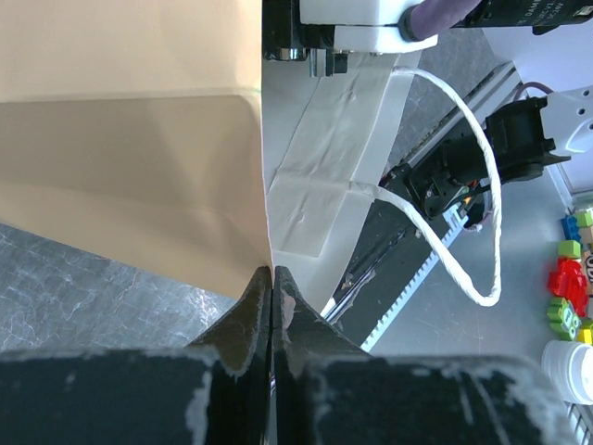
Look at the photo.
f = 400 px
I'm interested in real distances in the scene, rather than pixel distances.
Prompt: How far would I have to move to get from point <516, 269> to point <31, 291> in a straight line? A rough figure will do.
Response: 658 millimeters

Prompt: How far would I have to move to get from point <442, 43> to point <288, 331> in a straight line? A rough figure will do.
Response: 655 millimeters

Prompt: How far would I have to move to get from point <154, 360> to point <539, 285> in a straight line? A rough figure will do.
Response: 779 millimeters

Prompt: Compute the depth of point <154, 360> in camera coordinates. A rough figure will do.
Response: 32 millimeters

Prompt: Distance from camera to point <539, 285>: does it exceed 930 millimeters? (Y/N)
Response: N

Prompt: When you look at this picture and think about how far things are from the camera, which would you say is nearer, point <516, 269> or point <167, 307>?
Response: Point <167, 307>

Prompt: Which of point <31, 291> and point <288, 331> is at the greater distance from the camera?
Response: Point <31, 291>

